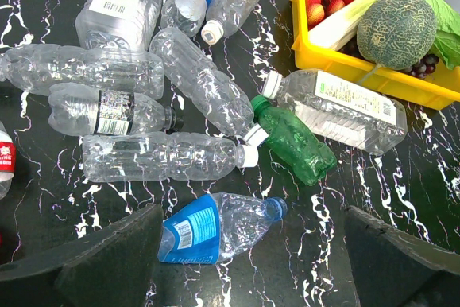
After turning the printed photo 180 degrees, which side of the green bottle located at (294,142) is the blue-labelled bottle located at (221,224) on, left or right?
Right.

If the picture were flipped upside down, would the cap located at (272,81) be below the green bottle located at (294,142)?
Yes.

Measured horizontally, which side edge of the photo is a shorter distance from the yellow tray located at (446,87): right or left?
Right.

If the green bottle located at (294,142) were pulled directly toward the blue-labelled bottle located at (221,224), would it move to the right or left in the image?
Left.

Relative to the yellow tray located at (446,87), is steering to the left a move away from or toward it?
Away from.

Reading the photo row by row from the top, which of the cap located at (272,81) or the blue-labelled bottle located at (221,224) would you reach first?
The cap.

